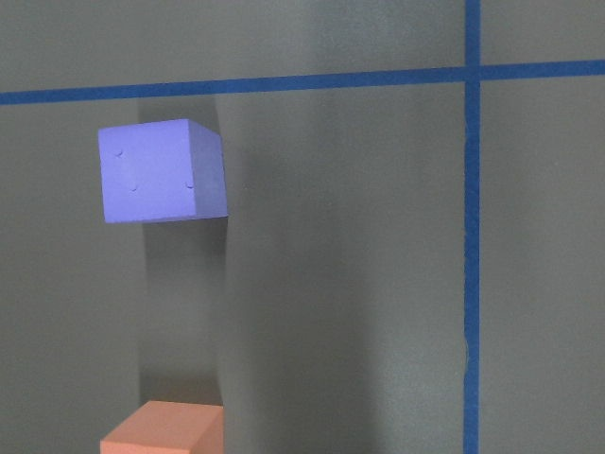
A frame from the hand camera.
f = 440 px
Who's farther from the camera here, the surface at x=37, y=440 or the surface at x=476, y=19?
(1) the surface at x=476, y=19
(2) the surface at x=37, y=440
2
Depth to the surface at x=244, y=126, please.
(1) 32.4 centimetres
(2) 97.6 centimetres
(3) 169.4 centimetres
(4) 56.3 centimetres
1
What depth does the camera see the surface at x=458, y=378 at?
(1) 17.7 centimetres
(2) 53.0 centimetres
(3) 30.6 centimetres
3
